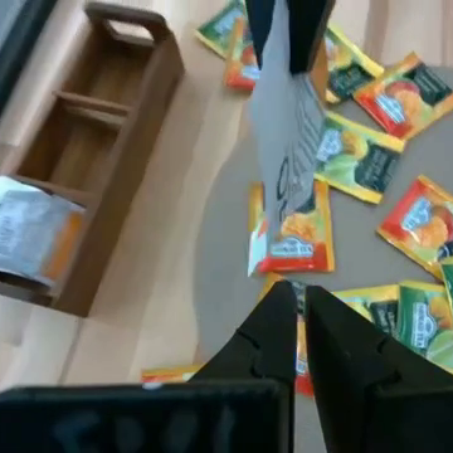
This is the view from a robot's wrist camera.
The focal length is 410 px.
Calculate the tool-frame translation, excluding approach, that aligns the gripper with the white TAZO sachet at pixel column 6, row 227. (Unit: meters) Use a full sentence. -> The alignment correction needed for the white TAZO sachet at pixel column 6, row 227 in the gripper's own frame is 0.193 m left and 0.039 m down.
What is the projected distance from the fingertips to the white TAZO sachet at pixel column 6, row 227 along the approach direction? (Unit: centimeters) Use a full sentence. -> To be level with the white TAZO sachet at pixel column 6, row 227, the gripper must still advance 17.0 cm.
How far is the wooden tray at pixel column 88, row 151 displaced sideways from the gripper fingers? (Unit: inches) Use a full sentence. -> The left/right displacement of the wooden tray at pixel column 88, row 151 relative to the tool tip is 6.5 in left.
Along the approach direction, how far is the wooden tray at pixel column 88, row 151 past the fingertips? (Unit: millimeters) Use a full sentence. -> Along the gripper's pointing direction, the wooden tray at pixel column 88, row 151 lies ahead of the fingertips by 255 mm.
